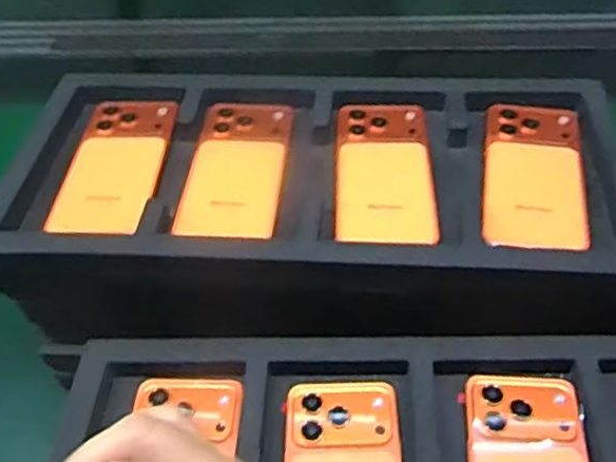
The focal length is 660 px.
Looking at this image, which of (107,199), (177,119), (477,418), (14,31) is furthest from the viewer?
(14,31)

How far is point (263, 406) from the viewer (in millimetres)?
458

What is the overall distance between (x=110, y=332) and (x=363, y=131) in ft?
0.880

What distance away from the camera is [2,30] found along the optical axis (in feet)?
3.452

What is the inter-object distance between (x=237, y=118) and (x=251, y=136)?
2.5cm

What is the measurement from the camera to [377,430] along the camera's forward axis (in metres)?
0.444

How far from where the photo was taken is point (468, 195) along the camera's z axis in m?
0.506

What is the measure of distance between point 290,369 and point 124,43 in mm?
737

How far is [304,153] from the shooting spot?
545 mm

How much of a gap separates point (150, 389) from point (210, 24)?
73.3cm

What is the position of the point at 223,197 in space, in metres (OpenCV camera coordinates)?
(-0.066, -0.026, 0.513)

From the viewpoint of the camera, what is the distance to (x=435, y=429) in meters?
0.437

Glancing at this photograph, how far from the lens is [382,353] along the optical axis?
474 mm

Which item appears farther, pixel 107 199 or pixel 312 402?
pixel 107 199

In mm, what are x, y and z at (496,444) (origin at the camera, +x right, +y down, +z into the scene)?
(125, 142, 434)

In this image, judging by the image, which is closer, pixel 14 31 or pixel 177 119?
pixel 177 119

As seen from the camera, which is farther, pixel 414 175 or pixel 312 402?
pixel 414 175

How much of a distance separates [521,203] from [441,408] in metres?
0.164

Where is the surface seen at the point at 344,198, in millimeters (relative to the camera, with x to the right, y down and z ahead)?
(28, -25, 505)

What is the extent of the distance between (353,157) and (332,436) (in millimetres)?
222

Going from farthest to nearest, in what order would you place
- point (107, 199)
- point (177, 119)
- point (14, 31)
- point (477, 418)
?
point (14, 31), point (177, 119), point (107, 199), point (477, 418)

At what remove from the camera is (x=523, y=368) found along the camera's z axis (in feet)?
1.543

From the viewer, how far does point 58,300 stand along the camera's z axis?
20.93 inches
